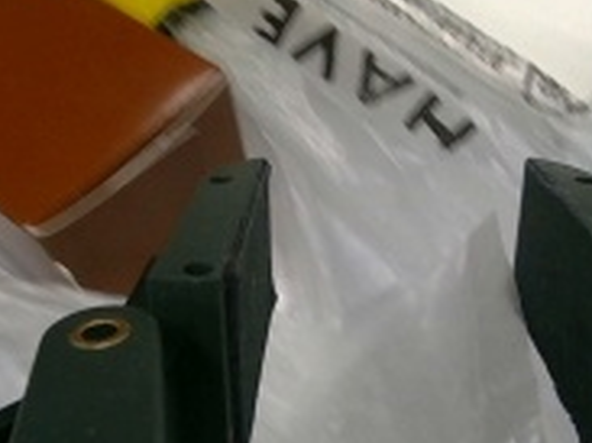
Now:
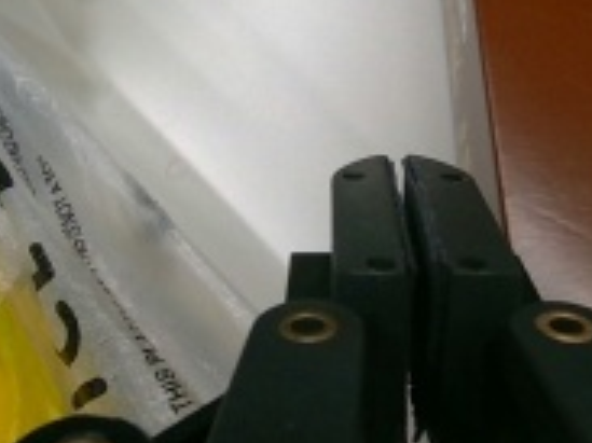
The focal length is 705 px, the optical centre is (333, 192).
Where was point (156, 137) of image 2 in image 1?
out of view
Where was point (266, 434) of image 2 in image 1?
on the gripper
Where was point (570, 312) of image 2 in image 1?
on the gripper
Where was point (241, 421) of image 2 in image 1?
on the gripper
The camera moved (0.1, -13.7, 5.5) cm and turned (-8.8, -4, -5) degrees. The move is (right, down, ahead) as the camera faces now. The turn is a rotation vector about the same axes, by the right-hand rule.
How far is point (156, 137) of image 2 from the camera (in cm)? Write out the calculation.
In image 1: out of view, so can't triangulate
Estimated depth: about 19.7 cm
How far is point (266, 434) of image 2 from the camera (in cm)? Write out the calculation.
In image 1: it moves with the camera, so can't triangulate
Estimated depth: about 5.7 cm
